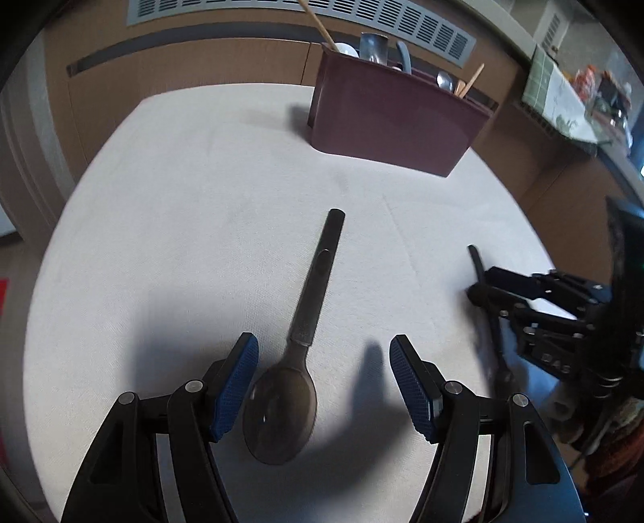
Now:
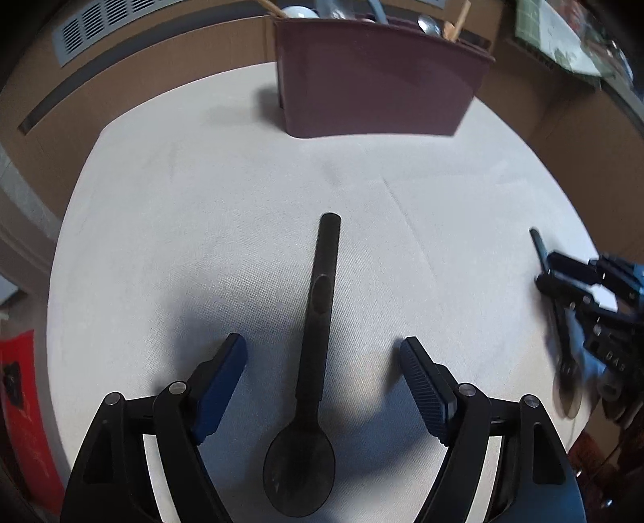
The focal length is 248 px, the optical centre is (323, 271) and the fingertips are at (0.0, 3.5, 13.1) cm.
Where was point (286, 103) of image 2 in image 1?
[317, 121]
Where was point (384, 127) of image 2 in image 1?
[390, 158]
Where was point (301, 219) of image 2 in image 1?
[313, 208]
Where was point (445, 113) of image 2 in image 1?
[442, 156]
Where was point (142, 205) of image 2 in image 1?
[177, 168]
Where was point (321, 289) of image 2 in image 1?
[323, 259]
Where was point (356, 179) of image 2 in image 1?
[361, 191]
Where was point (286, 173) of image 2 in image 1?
[306, 174]
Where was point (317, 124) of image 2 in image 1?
[338, 144]
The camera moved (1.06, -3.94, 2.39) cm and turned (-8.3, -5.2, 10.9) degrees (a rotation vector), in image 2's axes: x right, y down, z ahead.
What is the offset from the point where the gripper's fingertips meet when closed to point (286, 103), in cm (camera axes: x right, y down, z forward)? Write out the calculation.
Same point in image 1: (317, 121)
Lens distortion: too large to triangulate
Depth by eye: about 15.4 cm
Right of the camera: about -2.7 cm
Down from the camera: about -12.6 cm
Offset = (right, down, depth) - fingertips = (-2.7, -12.6, 15.4) - (0.0, 3.5, 13.1) = (-2.7, -16.1, 2.3) cm
Between the fingers? no
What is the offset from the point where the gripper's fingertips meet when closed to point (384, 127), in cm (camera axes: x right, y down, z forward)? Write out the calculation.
Same point in image 1: (390, 158)
Lens distortion: too large to triangulate
Depth by eye: about 18.5 cm
Right of the camera: about 5.3 cm
Down from the camera: about -12.6 cm
Offset = (right, down, depth) - fingertips = (5.3, -12.6, 18.5) - (0.0, 3.5, 13.1) = (5.3, -16.1, 5.4) cm
Between the fingers? no
